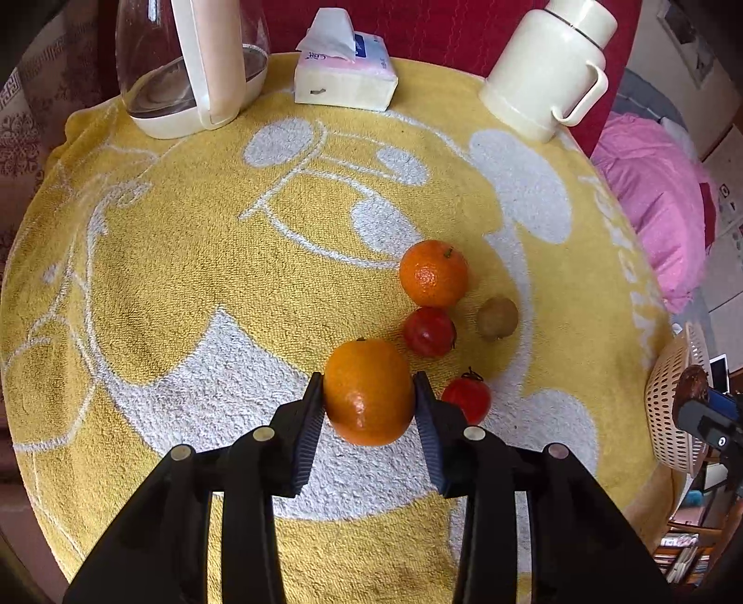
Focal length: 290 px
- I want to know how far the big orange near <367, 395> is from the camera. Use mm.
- Around 99 mm.
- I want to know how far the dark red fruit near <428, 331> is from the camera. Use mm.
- Around 146 mm.
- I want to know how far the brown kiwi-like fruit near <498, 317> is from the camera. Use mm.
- Around 157 mm.
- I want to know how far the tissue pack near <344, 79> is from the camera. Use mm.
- Around 196 mm.
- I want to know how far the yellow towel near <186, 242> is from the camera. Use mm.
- Around 151 mm.
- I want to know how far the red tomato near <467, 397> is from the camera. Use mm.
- Around 135 mm.
